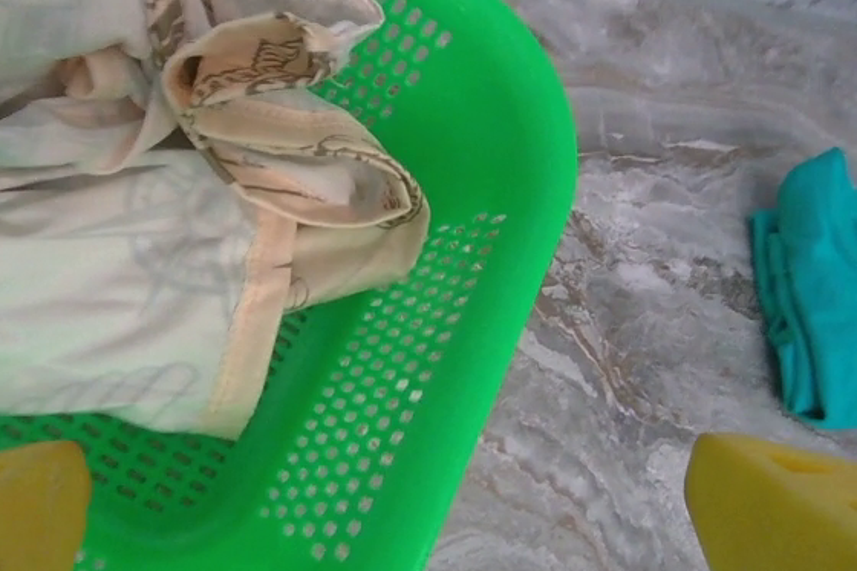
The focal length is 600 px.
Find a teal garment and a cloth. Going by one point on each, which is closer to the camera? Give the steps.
Teal garment: at (804, 241), depth ≈ 35.1 cm
Cloth: at (117, 179), depth ≈ 22.1 cm
Depths: 22.1 < 35.1
Closer to the camera: cloth
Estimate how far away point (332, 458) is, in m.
0.210
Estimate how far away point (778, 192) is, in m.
0.371
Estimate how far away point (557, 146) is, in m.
0.222
